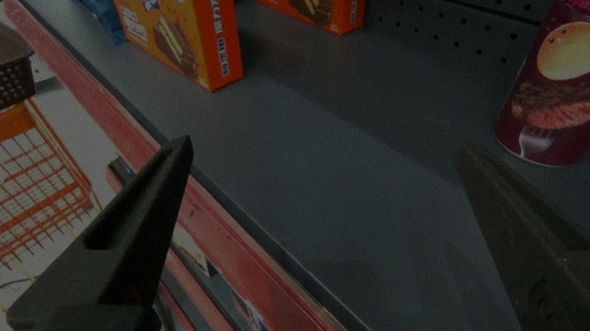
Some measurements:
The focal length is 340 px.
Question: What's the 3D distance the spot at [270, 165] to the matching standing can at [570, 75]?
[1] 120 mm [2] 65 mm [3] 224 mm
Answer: [3] 224 mm

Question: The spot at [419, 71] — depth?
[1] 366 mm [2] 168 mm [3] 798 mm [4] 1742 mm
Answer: [1] 366 mm

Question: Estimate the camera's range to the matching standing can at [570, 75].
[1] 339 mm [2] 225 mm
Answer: [2] 225 mm

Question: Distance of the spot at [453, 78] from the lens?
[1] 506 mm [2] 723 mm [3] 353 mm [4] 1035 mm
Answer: [3] 353 mm

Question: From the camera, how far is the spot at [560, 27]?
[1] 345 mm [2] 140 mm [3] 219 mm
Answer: [3] 219 mm

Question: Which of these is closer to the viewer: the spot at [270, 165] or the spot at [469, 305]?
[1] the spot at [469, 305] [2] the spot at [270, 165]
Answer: [1] the spot at [469, 305]

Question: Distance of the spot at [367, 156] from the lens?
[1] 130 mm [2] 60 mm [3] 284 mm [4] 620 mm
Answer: [3] 284 mm

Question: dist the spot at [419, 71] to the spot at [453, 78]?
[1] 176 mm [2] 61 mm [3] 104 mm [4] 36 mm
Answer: [4] 36 mm

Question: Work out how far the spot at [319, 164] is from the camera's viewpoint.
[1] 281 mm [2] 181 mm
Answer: [1] 281 mm

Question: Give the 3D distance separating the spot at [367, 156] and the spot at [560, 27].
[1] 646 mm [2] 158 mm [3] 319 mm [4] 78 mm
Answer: [2] 158 mm

